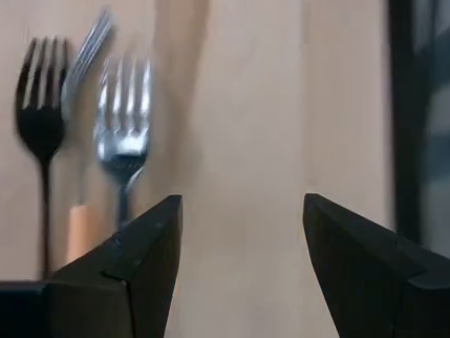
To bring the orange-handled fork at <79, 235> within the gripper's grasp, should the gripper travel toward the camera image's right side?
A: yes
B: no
B: no
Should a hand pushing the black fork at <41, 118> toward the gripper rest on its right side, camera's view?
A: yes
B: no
B: no
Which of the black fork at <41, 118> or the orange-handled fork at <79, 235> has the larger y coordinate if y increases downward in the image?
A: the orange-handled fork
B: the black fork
A: the orange-handled fork
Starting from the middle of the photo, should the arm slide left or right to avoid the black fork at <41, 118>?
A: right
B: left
A: right
